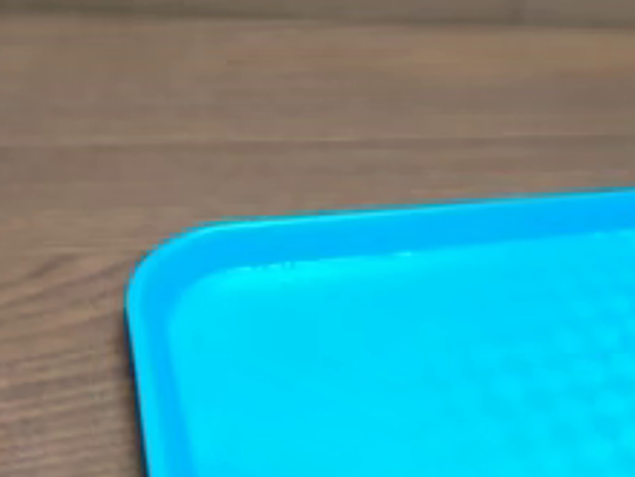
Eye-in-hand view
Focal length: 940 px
Measured from the camera, the closer of pixel column 168, row 41 and pixel column 613, row 208 is pixel column 613, row 208.
Taking depth into account, pixel column 257, row 283 and pixel column 104, row 214 are 8.3 cm apart.
From the look of it, pixel column 104, row 214 is 42.4 cm from the camera.
From pixel column 469, row 288 to pixel column 386, row 162 it is 10.9 cm.
In this image, the depth of pixel column 386, row 162 is roughly 48.2 cm.
From the look of it, pixel column 257, row 283 is 38.9 cm from the camera.
